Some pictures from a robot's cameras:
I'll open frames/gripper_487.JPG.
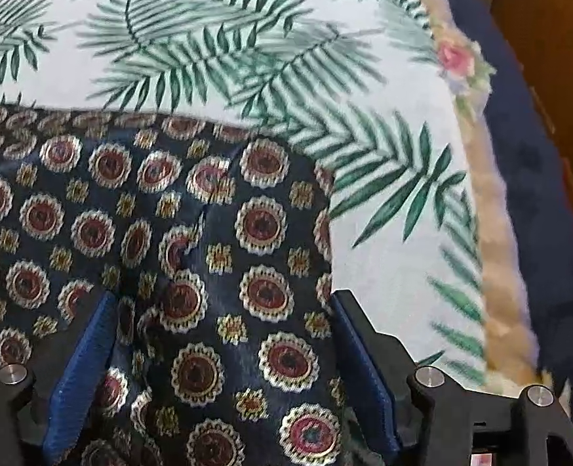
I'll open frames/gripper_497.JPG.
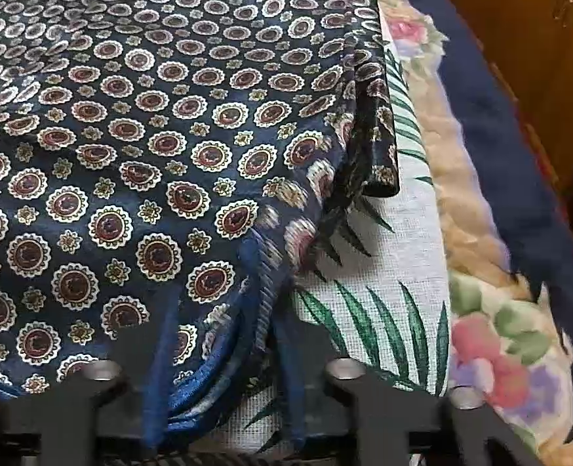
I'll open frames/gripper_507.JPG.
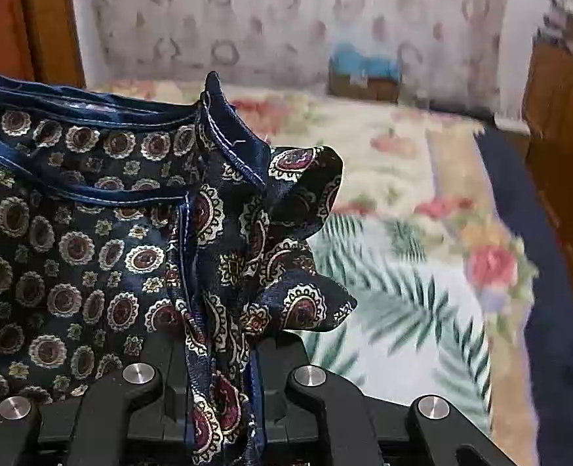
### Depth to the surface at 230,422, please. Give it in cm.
Roughly 8.3 cm from the viewpoint.

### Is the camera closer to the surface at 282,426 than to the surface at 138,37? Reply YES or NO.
YES

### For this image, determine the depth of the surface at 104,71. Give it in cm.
207.0 cm, roughly.

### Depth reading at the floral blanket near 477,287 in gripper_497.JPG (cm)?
Its depth is about 43.3 cm.

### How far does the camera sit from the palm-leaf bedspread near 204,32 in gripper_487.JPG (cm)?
Estimated at 22.5 cm.

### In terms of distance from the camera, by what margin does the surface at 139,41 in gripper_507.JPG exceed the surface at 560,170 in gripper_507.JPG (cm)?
50.6 cm behind.

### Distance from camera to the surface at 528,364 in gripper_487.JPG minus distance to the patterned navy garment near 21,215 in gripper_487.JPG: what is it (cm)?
By about 26.3 cm.

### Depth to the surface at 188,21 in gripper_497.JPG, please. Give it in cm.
21.2 cm, roughly.

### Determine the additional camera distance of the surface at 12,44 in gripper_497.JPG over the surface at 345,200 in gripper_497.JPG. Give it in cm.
Approximately 5.2 cm.

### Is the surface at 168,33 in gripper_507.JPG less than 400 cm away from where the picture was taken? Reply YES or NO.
YES

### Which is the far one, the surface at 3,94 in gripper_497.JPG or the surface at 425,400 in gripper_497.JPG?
It would be the surface at 3,94 in gripper_497.JPG.

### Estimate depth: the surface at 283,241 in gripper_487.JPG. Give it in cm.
About 11.2 cm.

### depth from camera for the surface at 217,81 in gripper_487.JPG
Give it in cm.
About 19.9 cm from the camera.

